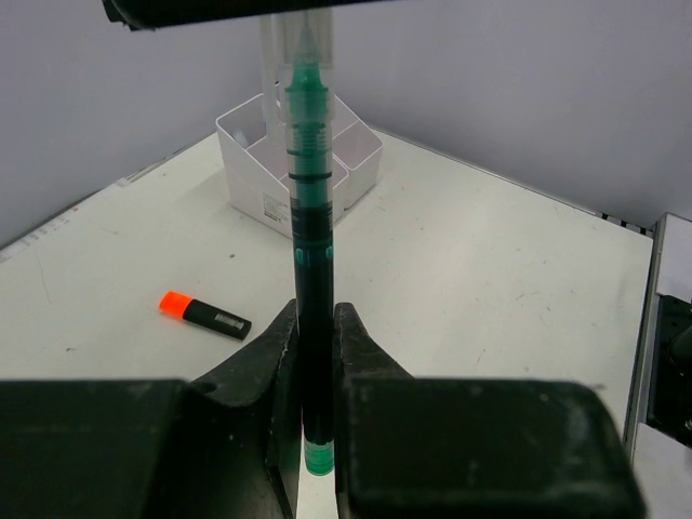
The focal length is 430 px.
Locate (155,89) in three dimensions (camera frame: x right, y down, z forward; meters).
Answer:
(-0.278, -0.265, 0.640)

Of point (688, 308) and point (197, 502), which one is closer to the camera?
point (197, 502)

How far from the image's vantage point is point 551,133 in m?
0.679

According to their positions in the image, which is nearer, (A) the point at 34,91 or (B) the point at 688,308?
(A) the point at 34,91

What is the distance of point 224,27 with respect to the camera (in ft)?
2.293

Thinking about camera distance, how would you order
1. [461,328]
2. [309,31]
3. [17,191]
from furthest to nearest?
[17,191] → [461,328] → [309,31]

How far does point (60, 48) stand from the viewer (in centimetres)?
50.3

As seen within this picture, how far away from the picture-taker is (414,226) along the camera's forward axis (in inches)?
24.19

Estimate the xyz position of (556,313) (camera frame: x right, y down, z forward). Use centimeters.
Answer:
(27.4, 6.2, 53.0)

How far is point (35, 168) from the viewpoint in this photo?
542 mm

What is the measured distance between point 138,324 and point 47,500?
0.490 m

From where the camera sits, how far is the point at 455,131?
0.762 m

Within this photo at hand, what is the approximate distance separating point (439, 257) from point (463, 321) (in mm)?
103

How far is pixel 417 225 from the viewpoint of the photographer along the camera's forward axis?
61.7cm

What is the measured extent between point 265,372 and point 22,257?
1.903 ft

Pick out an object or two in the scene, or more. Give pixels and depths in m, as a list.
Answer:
- white organiser box (255, 182): 0.540 m

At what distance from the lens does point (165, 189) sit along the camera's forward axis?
0.627 m

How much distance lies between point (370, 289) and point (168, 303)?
9.40 inches
